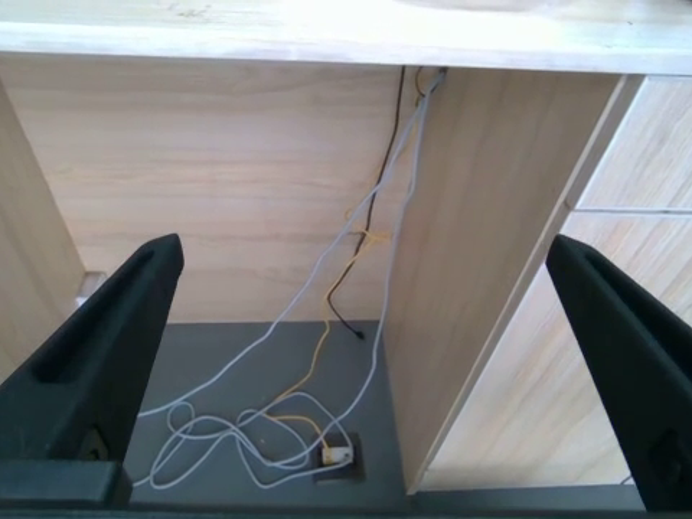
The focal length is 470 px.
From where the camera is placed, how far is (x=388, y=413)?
1.244 meters

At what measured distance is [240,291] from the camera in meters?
1.310

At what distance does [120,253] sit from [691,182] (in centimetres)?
114.1

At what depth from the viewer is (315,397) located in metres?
1.258

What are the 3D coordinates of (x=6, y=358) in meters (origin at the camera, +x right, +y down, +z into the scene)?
(-0.616, 0.180, 0.867)

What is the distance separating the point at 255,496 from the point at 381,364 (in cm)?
45.8

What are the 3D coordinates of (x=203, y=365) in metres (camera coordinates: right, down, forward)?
(-0.381, 0.287, 1.298)

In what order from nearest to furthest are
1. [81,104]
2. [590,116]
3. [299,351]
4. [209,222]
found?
[590,116], [81,104], [209,222], [299,351]

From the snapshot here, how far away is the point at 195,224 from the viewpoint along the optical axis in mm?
1128

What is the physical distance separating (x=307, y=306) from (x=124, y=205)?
0.544m

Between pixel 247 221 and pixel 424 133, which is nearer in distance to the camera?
pixel 424 133

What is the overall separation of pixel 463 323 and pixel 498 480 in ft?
1.494

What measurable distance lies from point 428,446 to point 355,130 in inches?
24.92

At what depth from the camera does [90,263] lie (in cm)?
119.8

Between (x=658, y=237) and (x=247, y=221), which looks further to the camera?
(x=247, y=221)

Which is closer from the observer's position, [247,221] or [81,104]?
[81,104]

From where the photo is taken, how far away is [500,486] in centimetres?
101.7

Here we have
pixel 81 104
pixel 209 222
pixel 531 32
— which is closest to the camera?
pixel 531 32

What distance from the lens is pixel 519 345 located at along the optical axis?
0.597 m

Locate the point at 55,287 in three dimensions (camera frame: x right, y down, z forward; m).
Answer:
(-0.629, 0.062, 1.040)

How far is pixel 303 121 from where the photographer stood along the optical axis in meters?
0.960

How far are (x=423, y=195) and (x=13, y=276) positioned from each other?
0.788 meters

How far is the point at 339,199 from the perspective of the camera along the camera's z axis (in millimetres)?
1101
